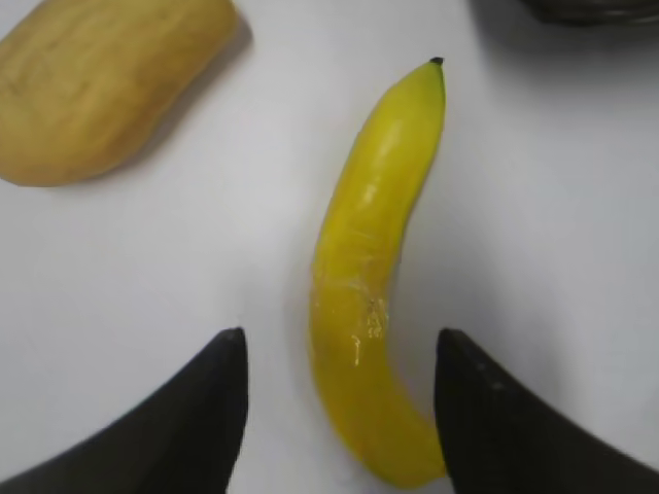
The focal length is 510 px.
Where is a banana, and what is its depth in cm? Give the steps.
Pixel: (374, 416)
Edge pixels: (377, 474), (378, 103)
Size in the image = sqrt((378 - 377)^2 + (474 - 103)^2) = 371 px
Actual size: about 13.1 cm
Distance = focal length * actual size / size in the image = 510 * 13.1 / 371 = 18.0 cm
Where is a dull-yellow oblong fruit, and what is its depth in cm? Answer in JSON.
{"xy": [95, 71], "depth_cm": 14.0}
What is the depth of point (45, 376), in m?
0.198
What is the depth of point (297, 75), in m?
0.194
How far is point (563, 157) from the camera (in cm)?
20.1
